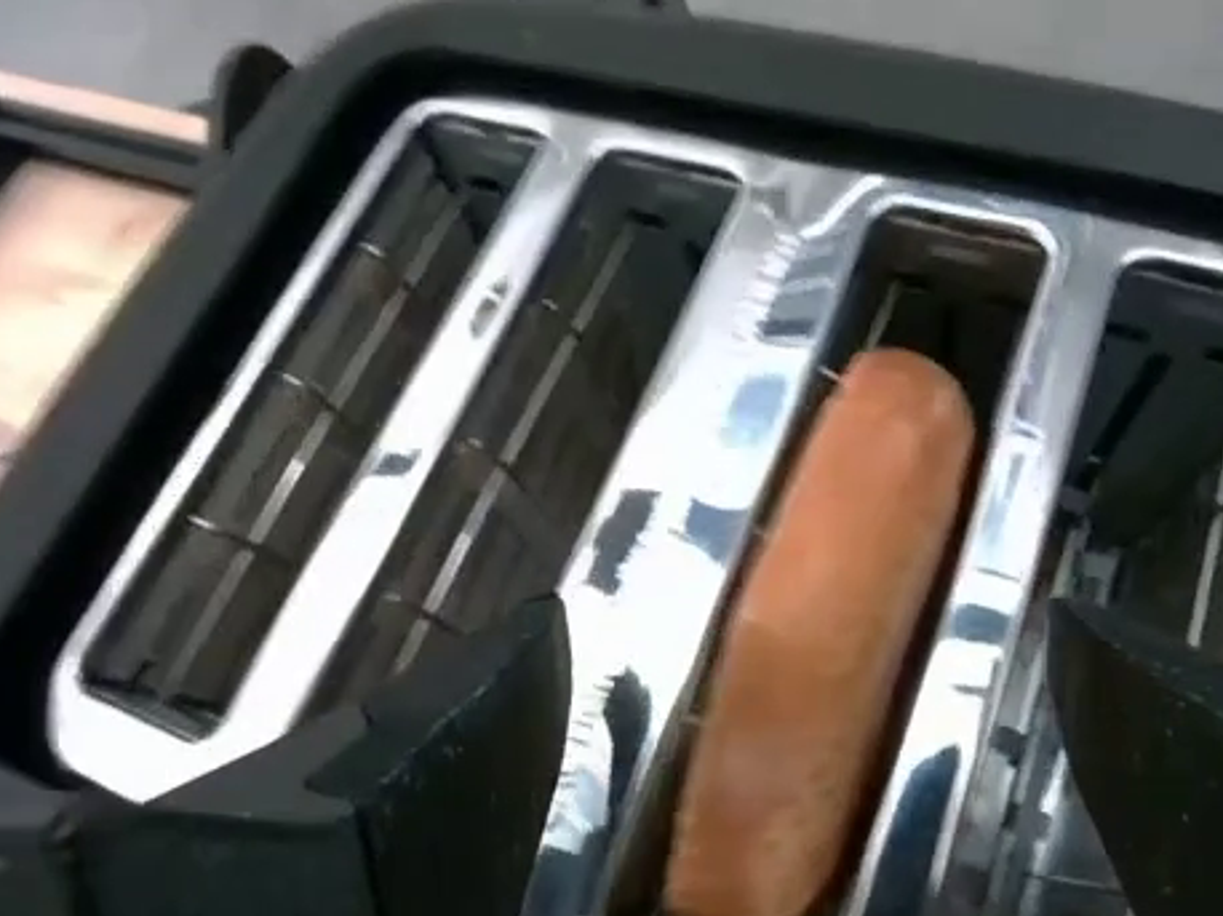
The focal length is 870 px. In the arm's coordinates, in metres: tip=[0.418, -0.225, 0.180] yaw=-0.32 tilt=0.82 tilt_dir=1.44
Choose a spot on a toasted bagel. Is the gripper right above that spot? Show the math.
Toasted bagel: pixel (818, 642)
Going straight down, the gripper lands at: (810, 636)
Error right in the image ≈ 0.001 m
Error up in the image ≈ 0.000 m
Image right, in the arm's axes = (cos(yaw), sin(yaw)) = (cos(-0.32), sin(-0.32)) = (0.949, -0.315)
Image up, in the arm's axes = (-sin(yaw), cos(yaw)) = (0.315, 0.949)
Move = error right × image right + error up × image up = 0.001 × (0.949, -0.315) + 0.000 × (0.315, 0.949) = (0.001, 0.000) m
New position = tip + move = (0.418, -0.225) + (0.001, 0.000) = (0.419, -0.225) m
Length of the move = √(0.001² + 0.000²) = 0.001 m
Lined up (within 0.02 m)? 0.001 < 0.02, so yes
